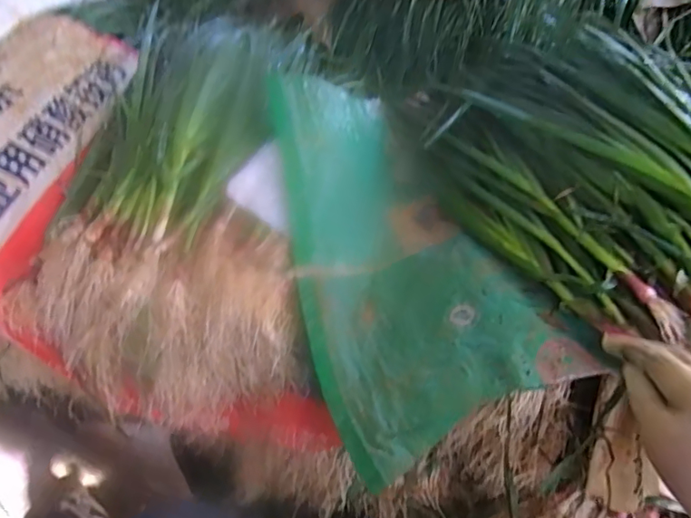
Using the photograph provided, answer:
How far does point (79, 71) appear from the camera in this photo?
736mm

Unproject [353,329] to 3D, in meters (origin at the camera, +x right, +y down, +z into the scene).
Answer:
(0.009, 0.080, 0.586)

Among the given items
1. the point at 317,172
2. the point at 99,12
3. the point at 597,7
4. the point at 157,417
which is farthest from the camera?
the point at 597,7

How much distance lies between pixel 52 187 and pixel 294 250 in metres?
0.32

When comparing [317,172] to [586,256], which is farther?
[317,172]

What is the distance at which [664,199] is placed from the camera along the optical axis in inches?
21.30

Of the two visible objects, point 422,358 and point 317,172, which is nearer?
point 422,358

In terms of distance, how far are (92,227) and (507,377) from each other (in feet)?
1.59

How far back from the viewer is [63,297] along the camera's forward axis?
572 mm

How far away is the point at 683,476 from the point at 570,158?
37.3 centimetres

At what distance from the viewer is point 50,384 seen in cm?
65.3

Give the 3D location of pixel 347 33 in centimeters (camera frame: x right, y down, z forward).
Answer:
(0.4, -44.7, 101.1)

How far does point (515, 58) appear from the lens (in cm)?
77.7

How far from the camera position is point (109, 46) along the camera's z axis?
796mm

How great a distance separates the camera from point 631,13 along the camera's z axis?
0.95 m

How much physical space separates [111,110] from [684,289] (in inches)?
29.00

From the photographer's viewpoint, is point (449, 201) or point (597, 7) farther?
point (597, 7)

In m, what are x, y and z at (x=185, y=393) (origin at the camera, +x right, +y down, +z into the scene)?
(-0.187, 0.157, 0.599)

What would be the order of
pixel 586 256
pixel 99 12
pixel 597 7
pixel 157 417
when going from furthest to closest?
pixel 597 7 → pixel 99 12 → pixel 157 417 → pixel 586 256

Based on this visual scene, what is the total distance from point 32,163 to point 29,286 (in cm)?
16.4

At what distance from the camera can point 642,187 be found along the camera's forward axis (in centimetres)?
55.5

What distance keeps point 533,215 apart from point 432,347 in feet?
0.67

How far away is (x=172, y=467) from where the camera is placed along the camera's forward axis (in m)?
0.70
